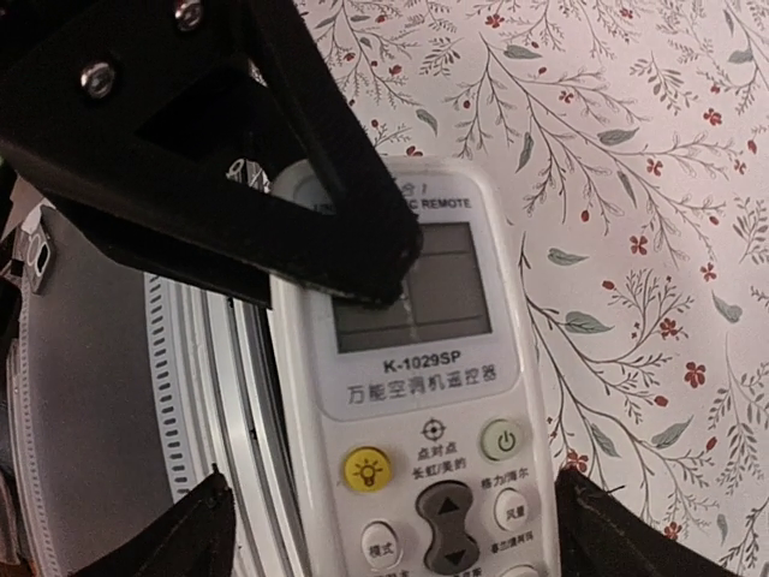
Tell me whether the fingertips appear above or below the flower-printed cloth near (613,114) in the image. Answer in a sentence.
The fingertips appear below the flower-printed cloth near (613,114) in the image.
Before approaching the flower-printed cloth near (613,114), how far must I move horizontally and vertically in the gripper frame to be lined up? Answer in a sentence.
It's 0.171 m to the right and 0.094 m up.
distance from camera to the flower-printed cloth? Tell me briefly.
Approximately 0.259 m.
